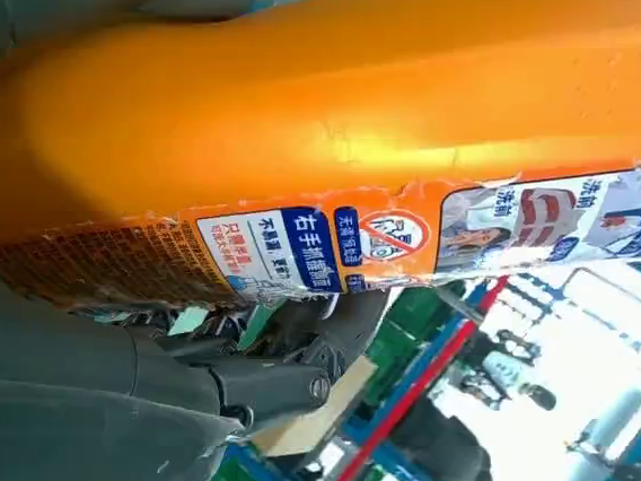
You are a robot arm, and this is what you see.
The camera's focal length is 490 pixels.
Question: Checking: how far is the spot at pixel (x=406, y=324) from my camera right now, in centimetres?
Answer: 239.1 cm.

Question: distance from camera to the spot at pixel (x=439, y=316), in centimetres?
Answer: 238.7 cm.

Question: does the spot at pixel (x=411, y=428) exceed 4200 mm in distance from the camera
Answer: No.

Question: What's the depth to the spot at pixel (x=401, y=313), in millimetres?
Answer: 2403 mm.

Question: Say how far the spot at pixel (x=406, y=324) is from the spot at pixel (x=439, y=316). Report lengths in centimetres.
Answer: 16.0 cm.

